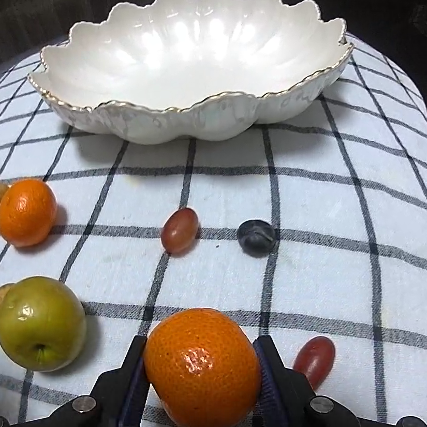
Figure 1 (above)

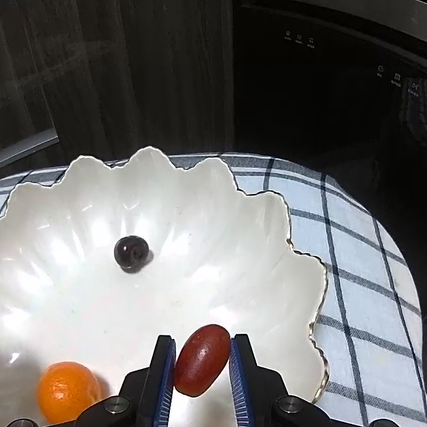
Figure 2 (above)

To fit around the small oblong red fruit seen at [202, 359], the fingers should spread 0.017m.
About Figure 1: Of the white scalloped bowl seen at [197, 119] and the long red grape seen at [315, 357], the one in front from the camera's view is the long red grape.
